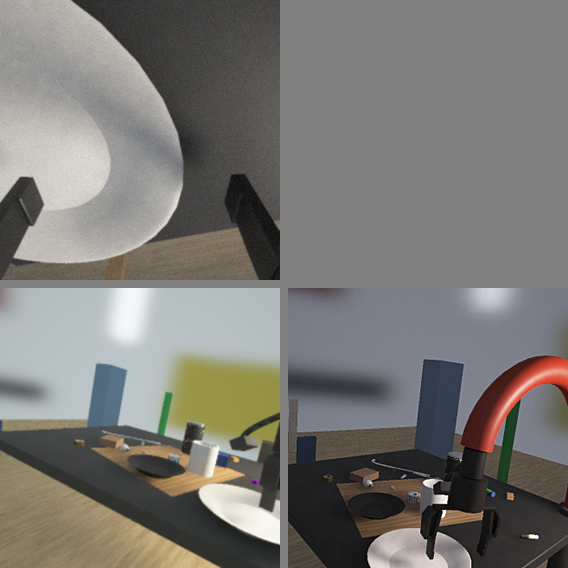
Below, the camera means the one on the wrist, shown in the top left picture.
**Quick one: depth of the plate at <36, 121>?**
12.7 cm

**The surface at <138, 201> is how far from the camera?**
14.4 cm

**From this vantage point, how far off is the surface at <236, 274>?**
199.9 cm

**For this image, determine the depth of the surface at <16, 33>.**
9.2 cm

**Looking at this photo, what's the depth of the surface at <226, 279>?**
207.0 cm

